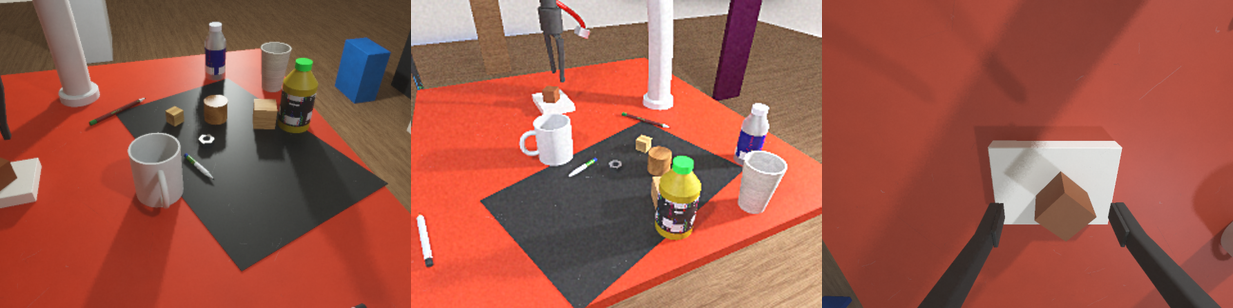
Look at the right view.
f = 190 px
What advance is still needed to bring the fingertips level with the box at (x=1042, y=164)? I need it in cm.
6
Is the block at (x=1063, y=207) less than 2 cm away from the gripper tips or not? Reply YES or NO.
NO.
